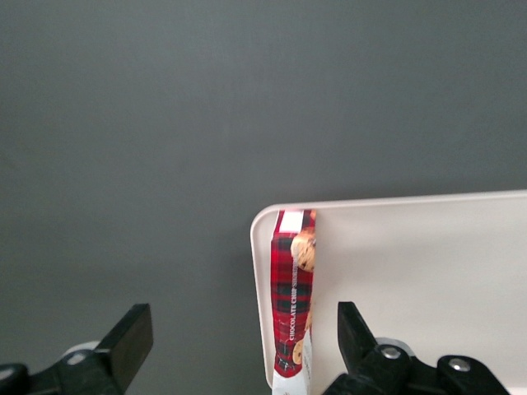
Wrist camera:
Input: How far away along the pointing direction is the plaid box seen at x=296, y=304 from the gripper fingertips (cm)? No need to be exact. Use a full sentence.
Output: The forward distance from the fingertips along the approach axis to the plaid box seen at x=296, y=304 is 12 centimeters.
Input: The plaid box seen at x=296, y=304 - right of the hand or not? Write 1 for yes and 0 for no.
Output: 1
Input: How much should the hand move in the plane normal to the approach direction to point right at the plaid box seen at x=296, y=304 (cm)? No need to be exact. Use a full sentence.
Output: The alignment correction needed for the plaid box seen at x=296, y=304 in the gripper frame is 4 centimeters right and 6 centimeters down.
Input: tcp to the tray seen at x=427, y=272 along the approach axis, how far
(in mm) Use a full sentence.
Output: Measured along the approach axis, the fingertips are short of the tray seen at x=427, y=272 by 211 millimeters.
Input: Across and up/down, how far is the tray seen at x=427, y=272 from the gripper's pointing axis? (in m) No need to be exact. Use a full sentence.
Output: Aligning the claw with the tray seen at x=427, y=272 in the gripper's own frame takes 0.21 meters right and 0.07 meters down.
